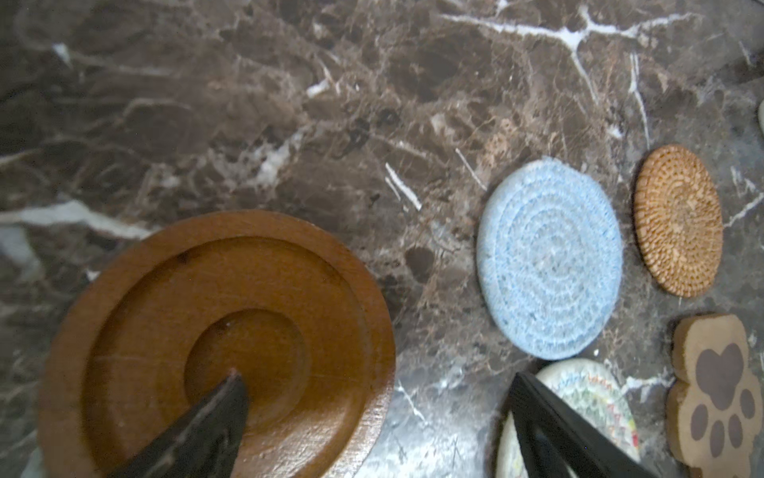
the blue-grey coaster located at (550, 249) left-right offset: Right 9.7 cm
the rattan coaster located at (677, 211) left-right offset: Right 22.2 cm
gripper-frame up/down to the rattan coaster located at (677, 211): Up 1.6 cm
